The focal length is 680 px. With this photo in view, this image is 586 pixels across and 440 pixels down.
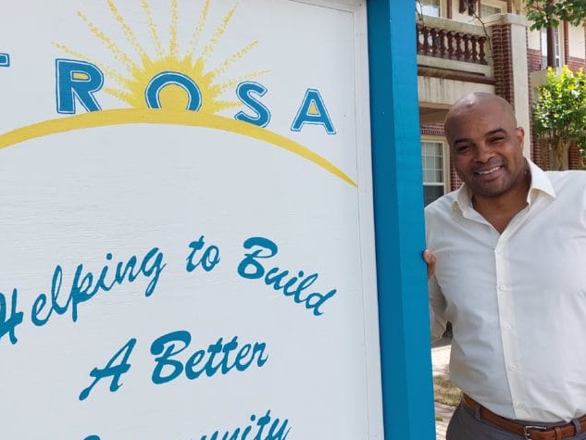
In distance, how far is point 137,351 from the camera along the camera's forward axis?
1.48m

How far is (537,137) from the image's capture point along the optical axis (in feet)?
47.5

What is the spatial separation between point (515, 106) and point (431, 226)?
1074 cm

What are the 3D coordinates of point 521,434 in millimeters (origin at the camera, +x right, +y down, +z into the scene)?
(740, 696, 2291)

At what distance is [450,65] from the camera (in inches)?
469

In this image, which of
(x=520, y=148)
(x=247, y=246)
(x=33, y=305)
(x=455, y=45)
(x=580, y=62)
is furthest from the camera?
(x=580, y=62)

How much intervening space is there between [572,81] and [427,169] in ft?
12.0

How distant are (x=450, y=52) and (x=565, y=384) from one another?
10.7m

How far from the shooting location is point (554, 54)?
17610mm

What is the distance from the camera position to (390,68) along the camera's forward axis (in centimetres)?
190

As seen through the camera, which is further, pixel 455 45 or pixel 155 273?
pixel 455 45

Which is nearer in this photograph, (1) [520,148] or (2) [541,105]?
(1) [520,148]

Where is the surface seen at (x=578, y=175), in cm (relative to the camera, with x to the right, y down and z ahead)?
(95, -15, 233)

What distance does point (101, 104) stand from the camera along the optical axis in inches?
56.7

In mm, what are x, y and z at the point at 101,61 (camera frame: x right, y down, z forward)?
(-420, -347, 1444)

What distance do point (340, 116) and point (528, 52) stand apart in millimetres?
16090

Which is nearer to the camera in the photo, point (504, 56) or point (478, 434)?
point (478, 434)

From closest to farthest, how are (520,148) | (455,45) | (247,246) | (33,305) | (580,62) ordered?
(33,305) < (247,246) < (520,148) < (455,45) < (580,62)

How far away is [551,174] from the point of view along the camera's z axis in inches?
96.4

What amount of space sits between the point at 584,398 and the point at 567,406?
7 centimetres

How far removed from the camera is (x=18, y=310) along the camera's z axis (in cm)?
133

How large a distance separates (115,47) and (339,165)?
69 cm

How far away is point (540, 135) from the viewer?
1433 centimetres
